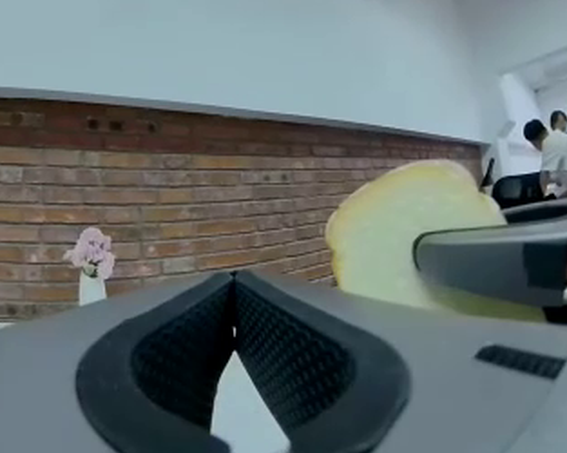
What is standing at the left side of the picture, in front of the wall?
It is a white vase holding pink flowers.
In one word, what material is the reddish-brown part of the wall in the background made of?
Brick
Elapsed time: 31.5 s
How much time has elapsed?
31.5 seconds
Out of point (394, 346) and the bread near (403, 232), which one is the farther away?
bread near (403, 232)
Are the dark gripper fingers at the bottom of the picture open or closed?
Closed, or nearly so
